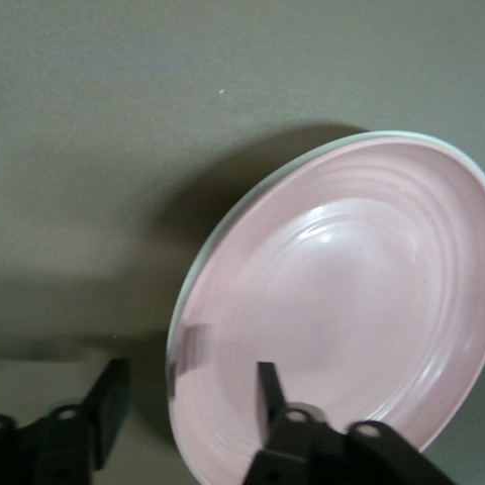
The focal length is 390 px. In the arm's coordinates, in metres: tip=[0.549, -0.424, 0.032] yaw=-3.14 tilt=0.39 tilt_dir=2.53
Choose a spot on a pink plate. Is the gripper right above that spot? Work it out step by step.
Pink plate: pixel (353, 273)
Where the gripper would land: (187, 384)
Offset right in the image ≈ 0.086 m
Offset up in the image ≈ 0.037 m
Image right, in the arm's axes = (cos(yaw), sin(yaw)) = (cos(-3.14), sin(-3.14)) = (-1.000, -0.002)
Image up, in the arm's axes = (-sin(yaw), cos(yaw)) = (0.002, -1.000)
Move = offset right * image right + offset up * image up = 0.086 * (-1.000, -0.002) + 0.037 * (0.002, -1.000) = (-0.086, -0.037) m
Target = tip + move = (0.549, -0.424) + (-0.086, -0.037) = (0.463, -0.461) m
Distance to move = sqrt((-0.086)^2 + (-0.037)^2) = 0.094 m
Lined up (within 0.02 m)? 0.094 >= 0.02, so no
